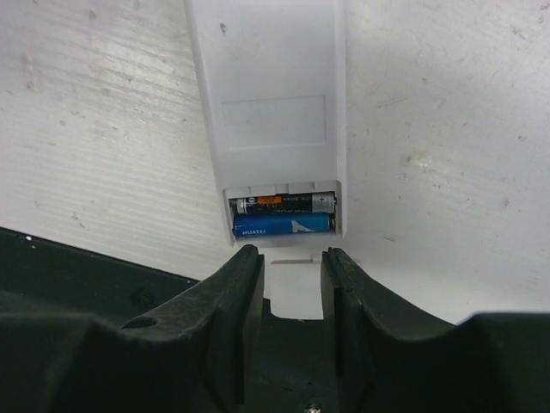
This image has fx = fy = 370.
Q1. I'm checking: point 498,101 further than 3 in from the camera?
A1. Yes.

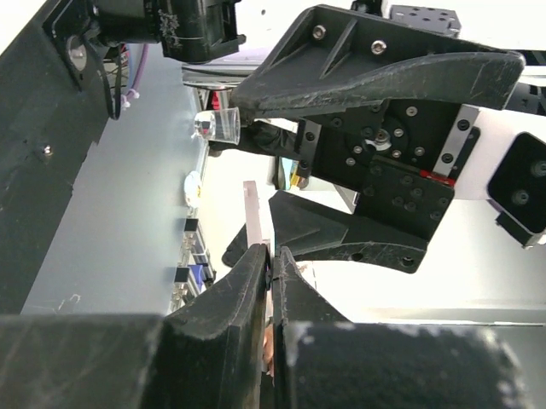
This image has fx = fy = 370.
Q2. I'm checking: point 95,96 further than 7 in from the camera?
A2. Yes.

